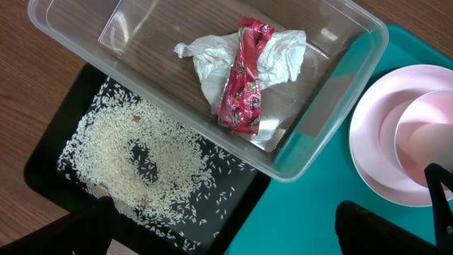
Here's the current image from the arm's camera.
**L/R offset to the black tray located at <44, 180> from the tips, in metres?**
0.245 metres left

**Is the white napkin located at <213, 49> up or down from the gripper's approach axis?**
up

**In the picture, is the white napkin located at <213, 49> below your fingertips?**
no

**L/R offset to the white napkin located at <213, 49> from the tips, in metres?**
0.016 metres left

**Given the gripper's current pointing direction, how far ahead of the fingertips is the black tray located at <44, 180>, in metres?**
0.172 metres

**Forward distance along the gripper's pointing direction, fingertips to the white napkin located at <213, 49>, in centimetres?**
20.1 centimetres

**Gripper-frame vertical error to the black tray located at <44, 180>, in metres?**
0.126 metres down

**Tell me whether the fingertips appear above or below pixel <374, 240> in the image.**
above

